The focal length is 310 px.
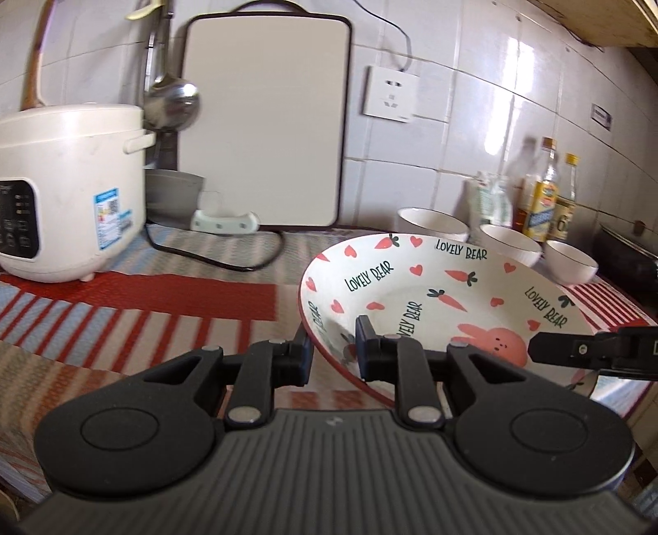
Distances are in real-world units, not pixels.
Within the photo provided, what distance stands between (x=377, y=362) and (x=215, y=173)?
43.7cm

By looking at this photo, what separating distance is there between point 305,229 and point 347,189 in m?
0.108

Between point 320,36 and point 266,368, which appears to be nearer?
point 266,368

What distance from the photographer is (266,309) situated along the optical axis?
312 mm

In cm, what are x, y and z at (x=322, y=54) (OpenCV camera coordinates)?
(-1.5, -31.6, 41.3)

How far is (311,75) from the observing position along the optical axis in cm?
42.4

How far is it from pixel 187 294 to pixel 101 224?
0.449ft

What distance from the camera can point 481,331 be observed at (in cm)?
19.0

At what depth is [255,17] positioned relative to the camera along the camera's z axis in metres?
0.373

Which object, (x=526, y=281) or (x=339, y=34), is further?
(x=339, y=34)

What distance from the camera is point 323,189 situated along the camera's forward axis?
0.490 m

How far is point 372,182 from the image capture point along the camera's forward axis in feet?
1.790

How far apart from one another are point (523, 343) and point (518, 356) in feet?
0.056

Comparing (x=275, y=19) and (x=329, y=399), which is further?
(x=275, y=19)

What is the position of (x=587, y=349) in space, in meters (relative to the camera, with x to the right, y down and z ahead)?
(0.130, 0.049, 0.110)

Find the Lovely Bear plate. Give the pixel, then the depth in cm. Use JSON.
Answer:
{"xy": [444, 296], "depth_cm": 21.8}

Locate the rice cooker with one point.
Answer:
(70, 185)

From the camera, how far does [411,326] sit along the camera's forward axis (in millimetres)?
189

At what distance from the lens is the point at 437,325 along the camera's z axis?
19.3 centimetres
